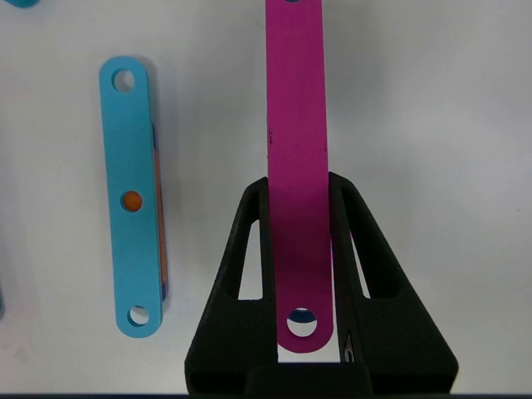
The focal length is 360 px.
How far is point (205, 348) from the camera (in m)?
0.076
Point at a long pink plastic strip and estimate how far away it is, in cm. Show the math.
Location: (297, 157)
Edge pixels: (268, 177), (327, 174)
Apparent size = √((327 − 268)² + (177 − 174)²) = 59 px
Physical size ≈ 1.9 cm
Depth = focal length × physical size / apparent size = 360 × 1.9 / 59 = 11.6 cm
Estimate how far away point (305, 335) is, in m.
0.124
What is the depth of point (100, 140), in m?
0.163
